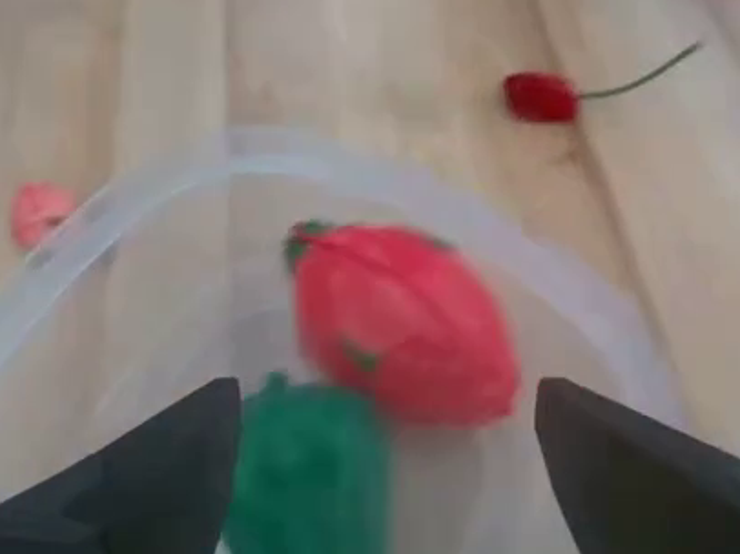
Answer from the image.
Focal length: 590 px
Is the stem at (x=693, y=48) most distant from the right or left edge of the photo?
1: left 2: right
1
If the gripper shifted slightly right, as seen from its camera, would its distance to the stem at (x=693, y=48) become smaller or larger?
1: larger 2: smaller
2
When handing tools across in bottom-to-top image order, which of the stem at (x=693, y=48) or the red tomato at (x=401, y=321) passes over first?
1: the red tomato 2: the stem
1
